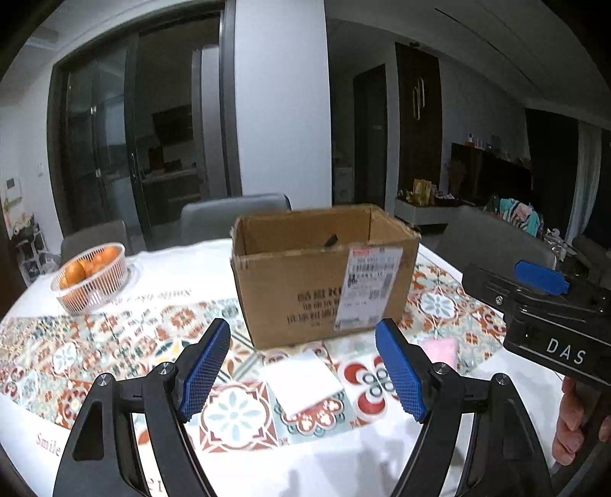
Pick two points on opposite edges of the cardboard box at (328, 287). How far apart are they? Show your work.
Actual span ≈ 20.4 cm
Opposite edges: (321, 209), (333, 337)
Span in the image = √((333 - 321)² + (337 - 209)²) = 129 px
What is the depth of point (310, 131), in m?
1.313
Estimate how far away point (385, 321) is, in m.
0.108
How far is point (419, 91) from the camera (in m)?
1.859
